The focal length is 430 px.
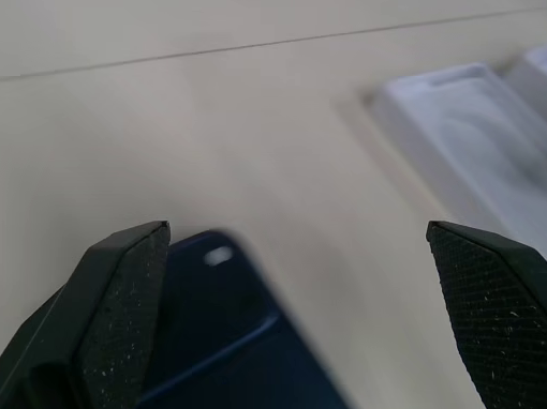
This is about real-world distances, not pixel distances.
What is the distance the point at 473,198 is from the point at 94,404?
0.218 meters

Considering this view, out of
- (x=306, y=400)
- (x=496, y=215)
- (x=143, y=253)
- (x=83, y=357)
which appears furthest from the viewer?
(x=496, y=215)

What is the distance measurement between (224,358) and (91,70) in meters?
0.165

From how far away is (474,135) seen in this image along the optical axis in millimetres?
275

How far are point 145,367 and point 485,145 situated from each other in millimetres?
259

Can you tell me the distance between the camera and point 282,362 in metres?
0.146

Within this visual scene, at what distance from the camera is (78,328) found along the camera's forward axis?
0.059m

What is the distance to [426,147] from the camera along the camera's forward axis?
0.802 ft

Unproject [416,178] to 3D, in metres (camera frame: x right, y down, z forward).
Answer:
(0.080, -0.015, 0.238)

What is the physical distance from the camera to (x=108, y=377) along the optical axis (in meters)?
0.064

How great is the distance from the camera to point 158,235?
0.308 ft

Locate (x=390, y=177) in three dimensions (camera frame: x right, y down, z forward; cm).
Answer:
(6.4, -1.5, 23.3)

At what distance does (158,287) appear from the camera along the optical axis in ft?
0.305

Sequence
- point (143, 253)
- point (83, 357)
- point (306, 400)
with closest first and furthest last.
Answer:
point (83, 357) → point (143, 253) → point (306, 400)

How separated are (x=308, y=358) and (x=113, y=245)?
0.314 ft

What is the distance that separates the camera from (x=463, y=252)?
0.286ft

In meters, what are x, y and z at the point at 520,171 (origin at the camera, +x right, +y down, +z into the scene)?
(0.154, -0.020, 0.265)

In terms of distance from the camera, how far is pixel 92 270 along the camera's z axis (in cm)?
6.8

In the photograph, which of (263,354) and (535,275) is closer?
(535,275)

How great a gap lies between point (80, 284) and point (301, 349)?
0.330 ft

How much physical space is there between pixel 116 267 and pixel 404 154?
8.29 inches

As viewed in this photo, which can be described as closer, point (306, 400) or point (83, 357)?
point (83, 357)
